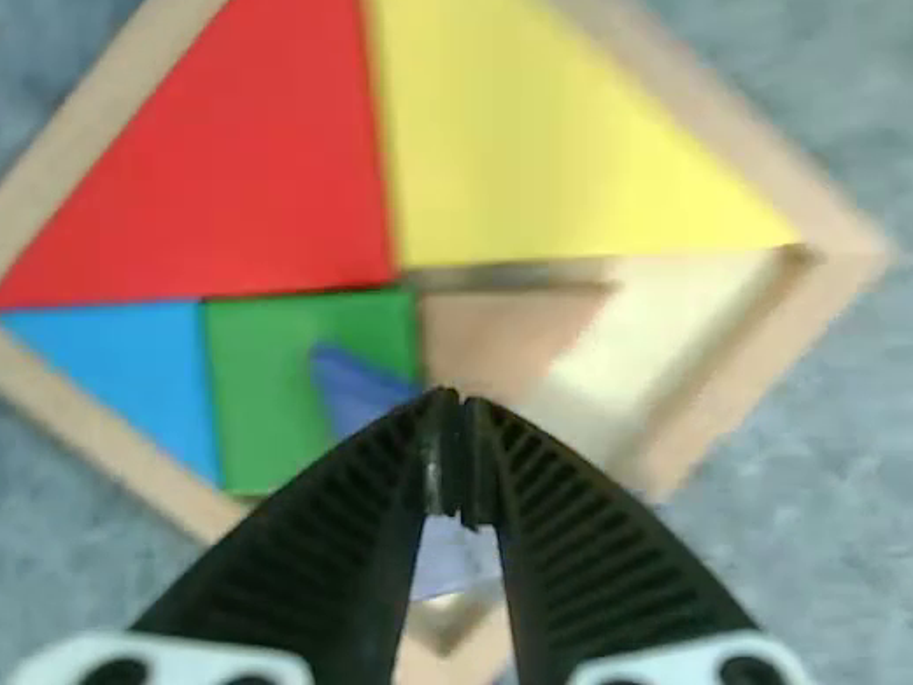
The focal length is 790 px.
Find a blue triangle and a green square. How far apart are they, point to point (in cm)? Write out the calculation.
Blue triangle: at (135, 356), depth ≈ 13.2 cm
Green square: at (272, 423), depth ≈ 13.4 cm
Offset across the image ≈ 2.5 cm
Depth offset = 13.4 - 13.2 = 0.2 cm
Total distance = sqrt(offset across the image^2 + depth offset^2) = sqrt(2.5^2 + 0.2^2) = 2.5 cm
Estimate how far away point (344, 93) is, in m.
0.127
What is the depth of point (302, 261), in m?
0.130
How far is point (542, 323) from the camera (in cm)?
13.7
